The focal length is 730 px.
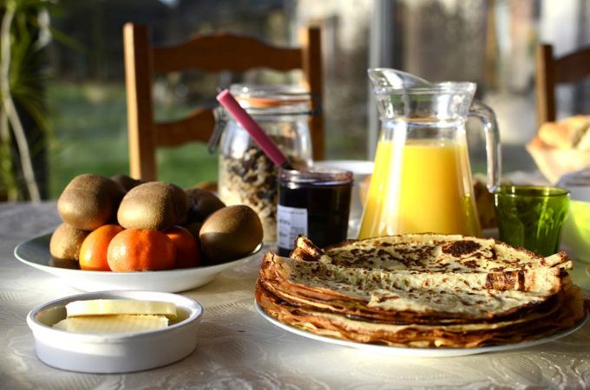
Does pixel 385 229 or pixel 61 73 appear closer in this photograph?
pixel 385 229

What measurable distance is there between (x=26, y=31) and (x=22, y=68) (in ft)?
0.44

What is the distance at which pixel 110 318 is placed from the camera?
2.02ft

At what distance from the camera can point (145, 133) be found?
1593 millimetres

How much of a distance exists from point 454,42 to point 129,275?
10.6 feet

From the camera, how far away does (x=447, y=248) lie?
2.53 ft

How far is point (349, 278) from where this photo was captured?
0.68m

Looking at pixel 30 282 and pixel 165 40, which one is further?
pixel 165 40

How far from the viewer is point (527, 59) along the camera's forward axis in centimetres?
379

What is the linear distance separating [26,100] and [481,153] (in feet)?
7.46

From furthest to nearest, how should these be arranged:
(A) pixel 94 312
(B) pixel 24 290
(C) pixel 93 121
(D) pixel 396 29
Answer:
(C) pixel 93 121 > (D) pixel 396 29 > (B) pixel 24 290 > (A) pixel 94 312

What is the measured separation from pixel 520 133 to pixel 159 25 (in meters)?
2.03

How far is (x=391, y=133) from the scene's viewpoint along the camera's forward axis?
3.23ft

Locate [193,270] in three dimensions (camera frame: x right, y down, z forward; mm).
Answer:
(-108, 81, 780)

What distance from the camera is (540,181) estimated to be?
1563mm

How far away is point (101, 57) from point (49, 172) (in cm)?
135

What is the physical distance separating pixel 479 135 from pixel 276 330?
332 cm

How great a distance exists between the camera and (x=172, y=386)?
0.57m

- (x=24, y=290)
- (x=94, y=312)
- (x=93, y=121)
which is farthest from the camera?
(x=93, y=121)

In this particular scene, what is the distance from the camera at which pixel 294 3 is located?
13.0ft

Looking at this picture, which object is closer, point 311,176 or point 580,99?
point 311,176

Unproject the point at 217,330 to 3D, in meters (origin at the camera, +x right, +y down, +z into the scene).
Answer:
(-0.07, 0.13, 0.70)

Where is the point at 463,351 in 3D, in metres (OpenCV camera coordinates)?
(0.14, 0.13, 0.59)
